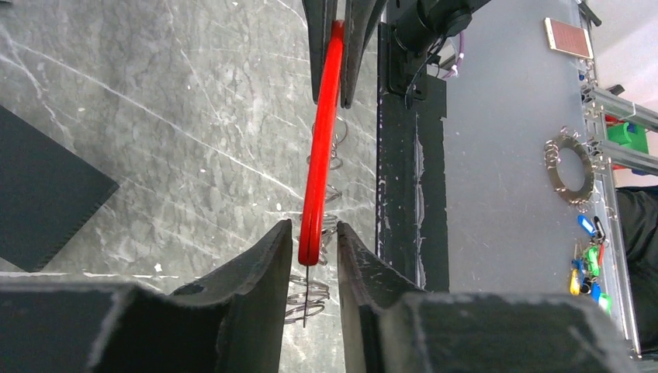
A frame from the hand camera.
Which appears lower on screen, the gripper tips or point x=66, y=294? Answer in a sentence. In the 2D image, point x=66, y=294 appears lower than the gripper tips.
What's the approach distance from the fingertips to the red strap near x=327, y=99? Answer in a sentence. The red strap near x=327, y=99 lies ahead of the gripper tips, along the gripper axis, by 2.2 cm.
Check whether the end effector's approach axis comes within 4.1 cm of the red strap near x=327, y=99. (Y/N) N
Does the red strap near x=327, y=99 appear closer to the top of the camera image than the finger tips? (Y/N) Y.
